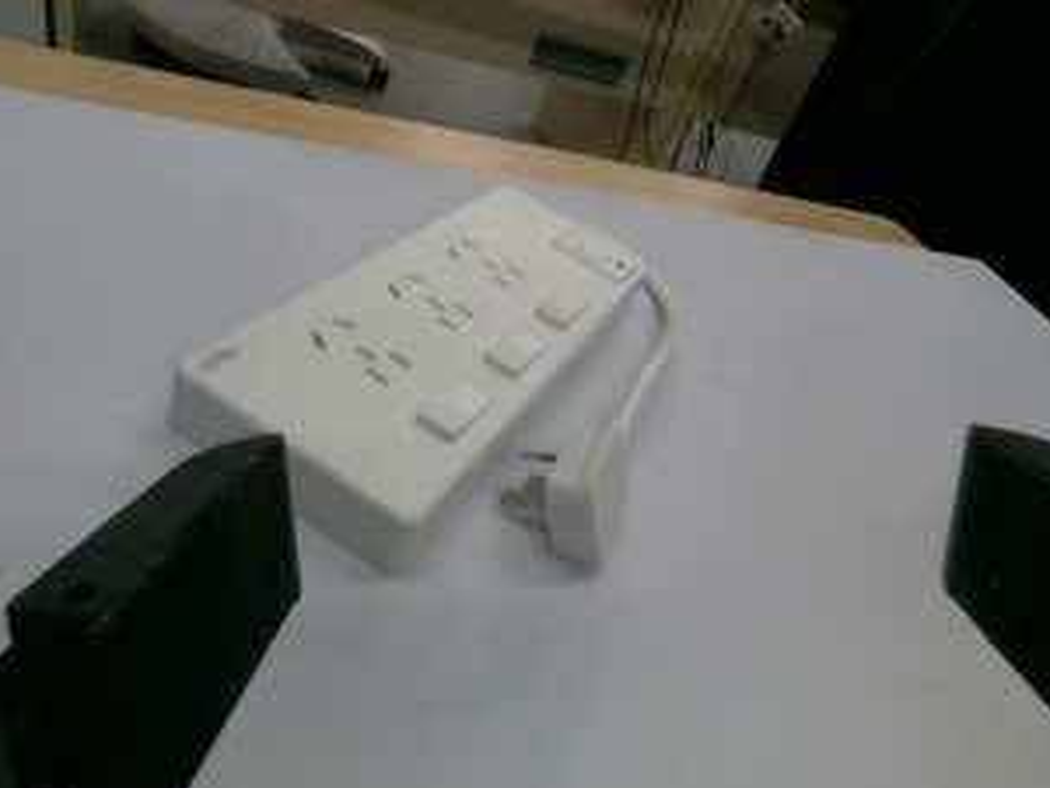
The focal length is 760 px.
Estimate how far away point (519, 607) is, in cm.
23.3
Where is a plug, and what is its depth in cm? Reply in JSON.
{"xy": [572, 499], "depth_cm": 23.2}
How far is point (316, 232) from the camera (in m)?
0.334
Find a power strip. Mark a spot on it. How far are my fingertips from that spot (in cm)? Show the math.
Where the fingertips would meet: pixel (607, 471), depth: about 11.4 cm
Power strip: pixel (397, 369), depth: about 25.2 cm
Forward = object depth - fingertip depth = 25.2 - 11.4 = 13.8 cm
Right of the fingertips: about -5.8 cm
Down from the fingertips: about -2.4 cm
Straight-line distance = sqrt(forward^2 + right^2 + down^2) = sqrt(13.8^2 + (-5.8)^2 + (-2.4)^2) = 15.2 cm
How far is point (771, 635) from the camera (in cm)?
26.3
